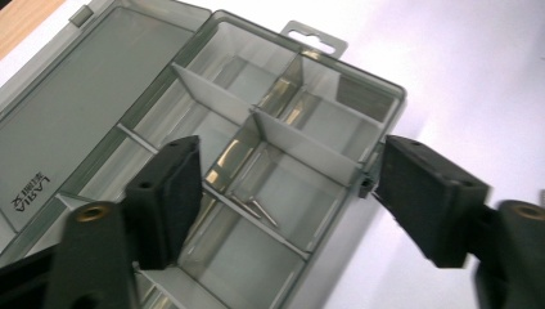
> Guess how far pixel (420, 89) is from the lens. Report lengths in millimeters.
189 millimeters.
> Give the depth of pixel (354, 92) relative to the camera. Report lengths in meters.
0.169 meters.
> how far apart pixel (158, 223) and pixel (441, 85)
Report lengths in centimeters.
19.7 centimeters.
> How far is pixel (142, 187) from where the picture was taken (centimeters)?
7.0 centimeters.
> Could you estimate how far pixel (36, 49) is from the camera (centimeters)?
24.8 centimeters.
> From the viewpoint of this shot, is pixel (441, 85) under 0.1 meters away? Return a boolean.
False
